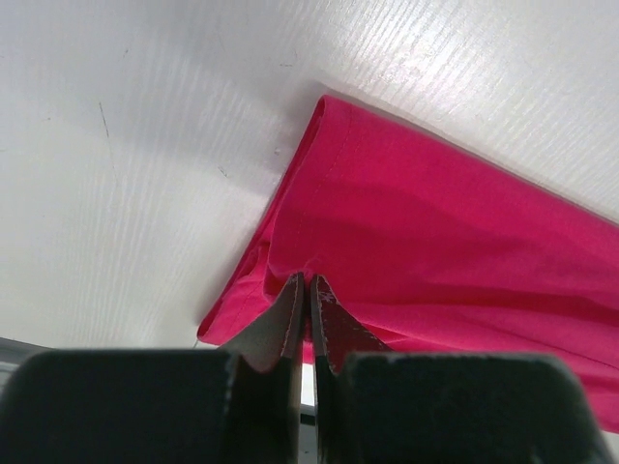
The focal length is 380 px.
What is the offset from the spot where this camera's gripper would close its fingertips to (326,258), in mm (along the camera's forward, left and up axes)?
(63, -12, 6)

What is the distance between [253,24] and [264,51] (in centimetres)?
1.0

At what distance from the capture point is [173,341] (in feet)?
0.980

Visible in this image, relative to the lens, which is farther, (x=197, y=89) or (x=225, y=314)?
(x=225, y=314)

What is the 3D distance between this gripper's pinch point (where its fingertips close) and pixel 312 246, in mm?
60

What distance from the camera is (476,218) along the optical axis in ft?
0.664

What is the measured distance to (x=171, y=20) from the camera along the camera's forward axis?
5.66 inches

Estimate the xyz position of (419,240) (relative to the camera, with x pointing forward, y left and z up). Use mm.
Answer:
(213, -62, -1)

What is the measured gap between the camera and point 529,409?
0.031 meters

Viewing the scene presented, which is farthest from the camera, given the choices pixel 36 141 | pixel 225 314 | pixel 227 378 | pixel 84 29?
pixel 225 314

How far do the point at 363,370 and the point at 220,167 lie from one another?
0.553 ft

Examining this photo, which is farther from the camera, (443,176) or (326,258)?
(326,258)

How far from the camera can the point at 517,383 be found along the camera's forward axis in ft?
0.105

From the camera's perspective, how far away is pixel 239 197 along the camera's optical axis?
200 millimetres

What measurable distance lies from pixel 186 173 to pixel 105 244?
0.075 meters

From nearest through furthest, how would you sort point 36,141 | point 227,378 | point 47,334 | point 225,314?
point 227,378 < point 36,141 < point 225,314 < point 47,334

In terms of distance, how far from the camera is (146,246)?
0.734 ft

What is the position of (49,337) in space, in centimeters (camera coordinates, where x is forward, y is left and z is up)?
(29.0, 19.5, -7.6)

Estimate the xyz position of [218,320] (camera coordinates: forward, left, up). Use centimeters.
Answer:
(24.5, 5.7, -5.3)

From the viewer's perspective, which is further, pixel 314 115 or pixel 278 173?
pixel 278 173

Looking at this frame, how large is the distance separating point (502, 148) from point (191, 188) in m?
0.154

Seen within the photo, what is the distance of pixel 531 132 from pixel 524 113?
1.2 cm

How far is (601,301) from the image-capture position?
247 mm

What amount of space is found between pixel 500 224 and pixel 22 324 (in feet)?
1.070

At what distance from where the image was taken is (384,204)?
0.650 feet

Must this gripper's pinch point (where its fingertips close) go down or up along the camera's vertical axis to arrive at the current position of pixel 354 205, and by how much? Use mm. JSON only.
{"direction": "up", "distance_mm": 34}

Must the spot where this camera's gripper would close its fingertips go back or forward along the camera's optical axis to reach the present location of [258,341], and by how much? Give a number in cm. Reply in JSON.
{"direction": "back", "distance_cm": 6.7}
